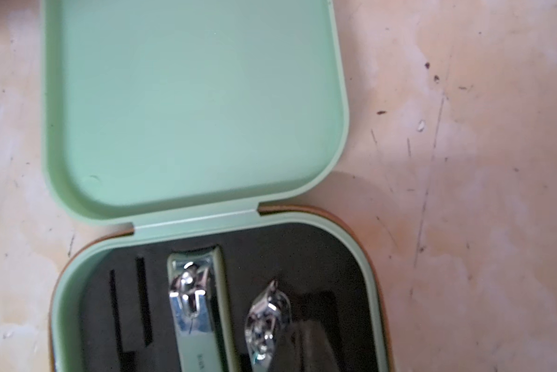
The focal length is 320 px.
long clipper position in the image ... [203, 334]
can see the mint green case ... Yes
